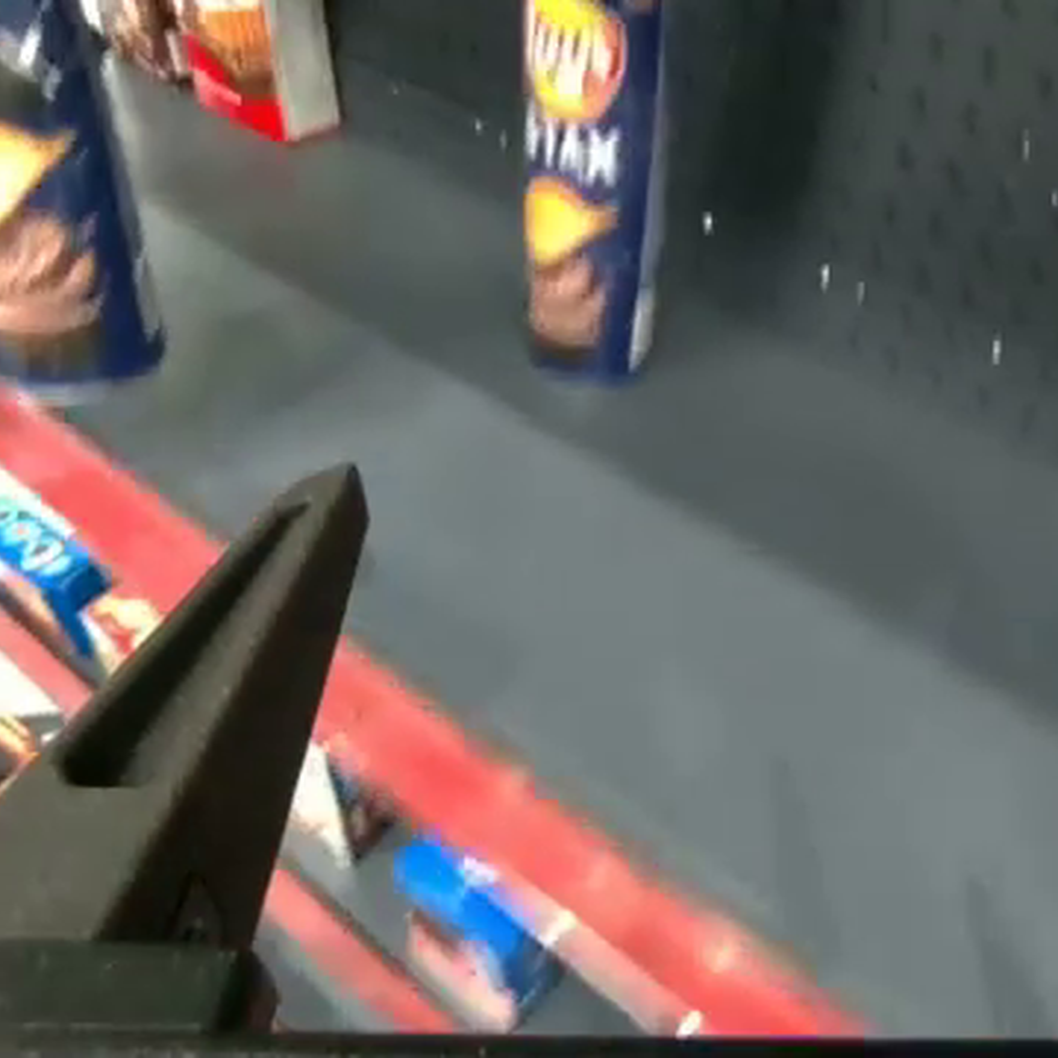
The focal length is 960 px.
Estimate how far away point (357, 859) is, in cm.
66.1
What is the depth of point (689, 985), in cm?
29.2
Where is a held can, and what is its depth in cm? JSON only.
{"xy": [30, 204], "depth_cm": 31.4}
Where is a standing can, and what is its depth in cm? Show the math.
Location: (589, 177)
Opposite edges: (524, 190), (663, 192)
Size in the image = sqrt((663 - 524)^2 + (192 - 190)^2) = 139 px
Physical size ≈ 6.0 cm
Depth = focal length * physical size / size in the image = 960 * 6.0 / 139 = 41.4 cm
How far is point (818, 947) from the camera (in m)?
0.29
